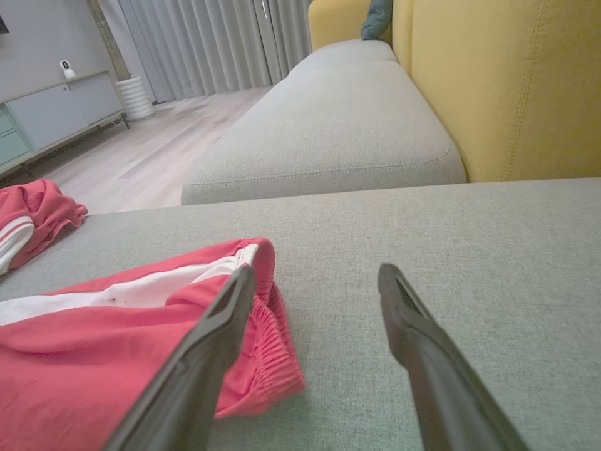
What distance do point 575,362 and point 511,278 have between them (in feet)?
0.227

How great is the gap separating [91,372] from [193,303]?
6.9 cm

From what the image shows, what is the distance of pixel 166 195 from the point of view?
1474mm

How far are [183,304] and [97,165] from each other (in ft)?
7.747

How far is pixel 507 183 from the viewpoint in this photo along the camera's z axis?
1.157 ft

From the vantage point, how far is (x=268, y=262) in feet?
0.689

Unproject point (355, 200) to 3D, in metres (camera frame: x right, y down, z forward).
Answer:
(0.065, -0.029, 0.366)

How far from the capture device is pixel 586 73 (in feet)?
1.183

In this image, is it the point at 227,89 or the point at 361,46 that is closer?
the point at 361,46

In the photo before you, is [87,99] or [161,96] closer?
[87,99]

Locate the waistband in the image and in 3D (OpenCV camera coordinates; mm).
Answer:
(267, 339), at (-17, 59, 157)

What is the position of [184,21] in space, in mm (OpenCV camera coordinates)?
(-1238, -2173, 3455)

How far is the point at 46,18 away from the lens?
2.569 m

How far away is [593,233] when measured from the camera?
240 mm

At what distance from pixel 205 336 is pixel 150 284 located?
174 mm

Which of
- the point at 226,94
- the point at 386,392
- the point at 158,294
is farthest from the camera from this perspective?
the point at 226,94

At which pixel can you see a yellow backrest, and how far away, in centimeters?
(549, 87), 38.3 centimeters

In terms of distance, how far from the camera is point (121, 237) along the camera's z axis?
39.2 cm

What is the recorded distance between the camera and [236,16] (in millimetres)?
3363
